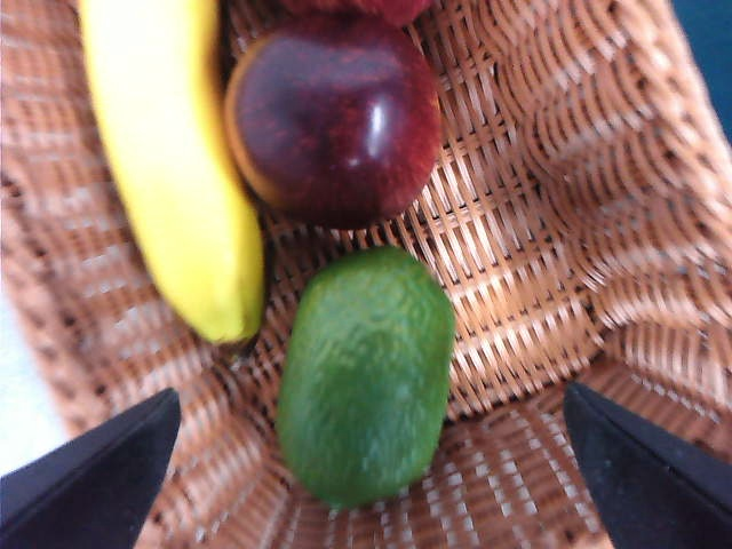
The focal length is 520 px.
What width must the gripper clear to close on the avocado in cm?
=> ~5.1 cm
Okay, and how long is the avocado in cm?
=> ~7.9 cm
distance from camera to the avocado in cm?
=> ~14.1 cm
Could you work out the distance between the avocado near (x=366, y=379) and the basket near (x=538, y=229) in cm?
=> ~8.8 cm
